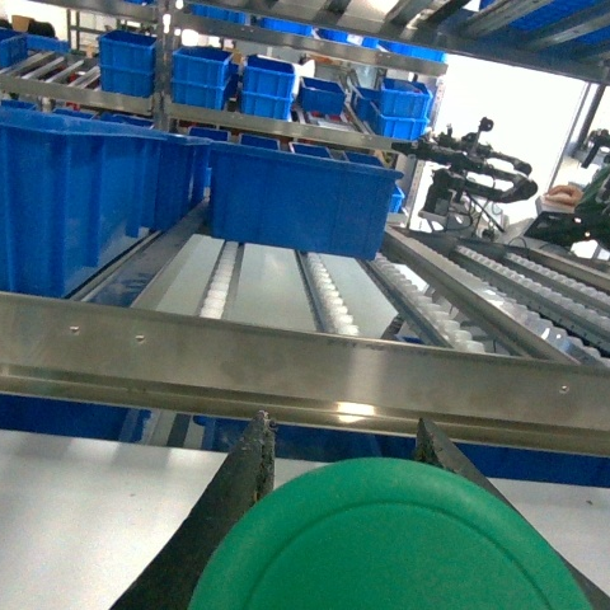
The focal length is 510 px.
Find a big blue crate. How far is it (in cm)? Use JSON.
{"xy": [323, 203], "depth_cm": 86.0}
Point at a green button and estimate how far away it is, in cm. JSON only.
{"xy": [384, 534], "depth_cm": 5.9}
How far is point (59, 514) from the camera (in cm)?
46.1
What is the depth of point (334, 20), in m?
1.10
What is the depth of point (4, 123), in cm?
39.0
